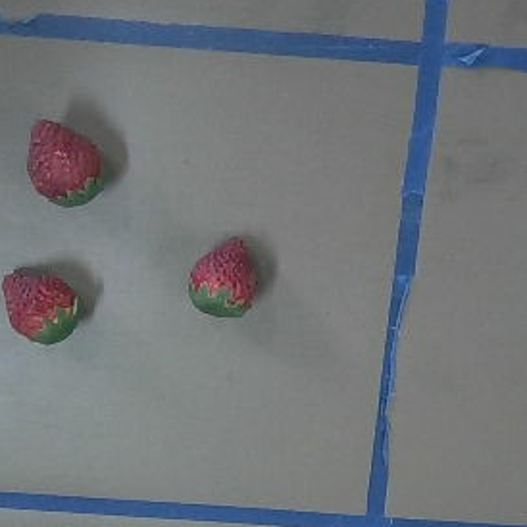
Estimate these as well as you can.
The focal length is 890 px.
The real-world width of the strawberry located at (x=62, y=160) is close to 0.03 m.
